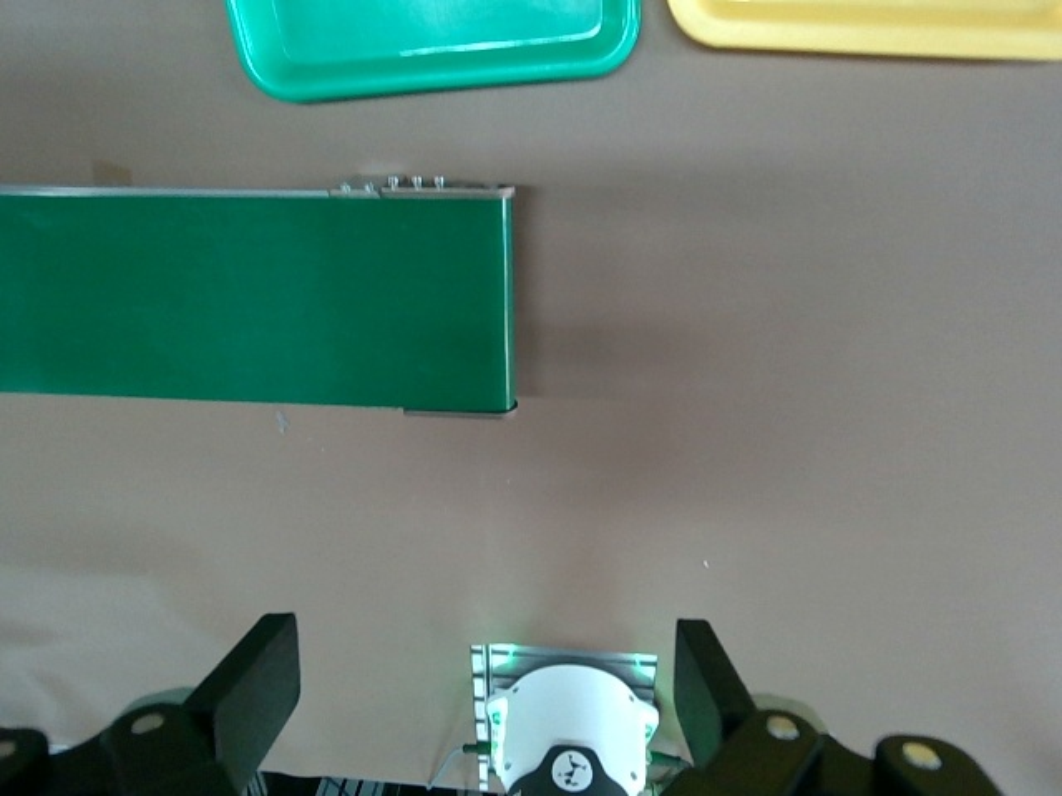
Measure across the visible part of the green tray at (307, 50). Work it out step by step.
Real span ≈ 24.7 cm
Edges: (238, 50), (629, 50)
Span in pixels = 629 - 238 = 391 px
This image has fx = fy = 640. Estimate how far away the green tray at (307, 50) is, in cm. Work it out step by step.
Depth = focal length × real span / span in pixels = 640 × 24.7 / 391 = 40.4 cm
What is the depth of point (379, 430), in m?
0.563
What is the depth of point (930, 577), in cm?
58.9
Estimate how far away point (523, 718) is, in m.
0.643
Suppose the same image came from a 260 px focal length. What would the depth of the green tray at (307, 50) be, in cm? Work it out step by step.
Depth = focal length × real span / span in pixels = 260 × 24.7 / 391 = 16.4 cm
